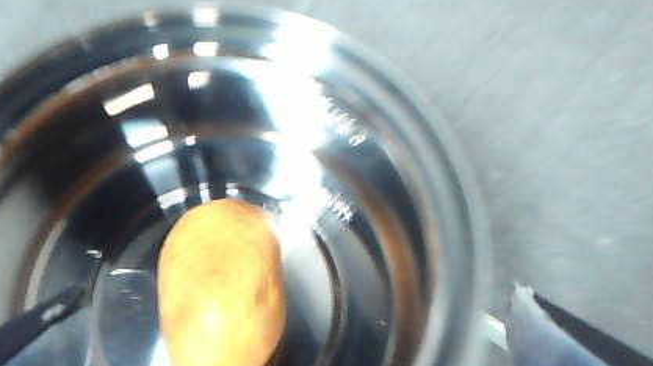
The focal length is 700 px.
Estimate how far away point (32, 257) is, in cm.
35.4
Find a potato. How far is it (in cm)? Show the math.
Pixel: (220, 301)
Opposite edges: (158, 311), (284, 296)
Apparent size = √((284 - 158)² + (311 - 296)²) = 127 px
True size ≈ 5.7 cm
Distance from the camera = focal length · true size / apparent size = 700 · 5.7 / 127 = 31.4 cm
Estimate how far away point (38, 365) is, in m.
0.10
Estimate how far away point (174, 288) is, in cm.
30.9
